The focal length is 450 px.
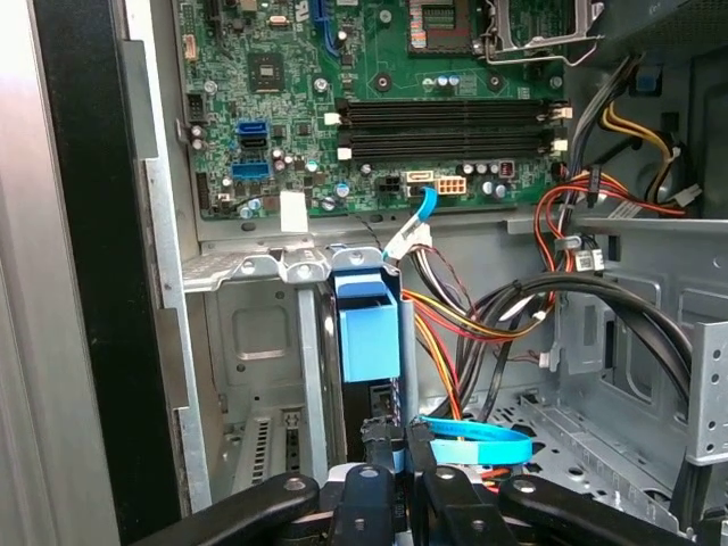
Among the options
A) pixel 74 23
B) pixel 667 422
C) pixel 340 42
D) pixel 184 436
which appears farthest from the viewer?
pixel 340 42

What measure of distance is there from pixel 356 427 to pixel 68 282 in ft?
0.751

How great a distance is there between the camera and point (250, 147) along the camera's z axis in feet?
0.903

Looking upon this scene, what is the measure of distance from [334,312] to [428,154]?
0.167 m

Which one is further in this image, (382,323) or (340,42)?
(340,42)

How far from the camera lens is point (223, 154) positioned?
0.276 metres

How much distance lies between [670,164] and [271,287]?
266 mm

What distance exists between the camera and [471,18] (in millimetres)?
288

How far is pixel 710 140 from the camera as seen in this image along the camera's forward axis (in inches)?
12.55

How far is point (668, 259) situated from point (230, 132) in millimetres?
257

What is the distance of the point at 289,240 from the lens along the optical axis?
0.302 meters

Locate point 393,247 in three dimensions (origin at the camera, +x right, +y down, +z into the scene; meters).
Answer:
(0.016, -0.017, 0.247)

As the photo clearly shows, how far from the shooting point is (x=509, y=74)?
0.297 metres

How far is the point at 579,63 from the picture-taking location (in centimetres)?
28.3

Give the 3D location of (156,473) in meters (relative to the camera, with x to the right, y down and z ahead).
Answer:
(-0.064, 0.060, 0.137)

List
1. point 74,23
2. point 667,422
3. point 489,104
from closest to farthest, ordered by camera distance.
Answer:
point 74,23 → point 667,422 → point 489,104

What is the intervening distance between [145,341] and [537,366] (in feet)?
0.969

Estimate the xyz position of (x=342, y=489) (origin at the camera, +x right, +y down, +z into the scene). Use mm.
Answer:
(-5, 51, 109)

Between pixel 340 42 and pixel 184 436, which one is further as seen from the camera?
pixel 340 42

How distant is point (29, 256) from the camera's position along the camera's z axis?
28.2 centimetres

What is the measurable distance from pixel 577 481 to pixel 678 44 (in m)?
0.277

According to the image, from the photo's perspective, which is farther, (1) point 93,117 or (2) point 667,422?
(2) point 667,422

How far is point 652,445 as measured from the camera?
0.833ft
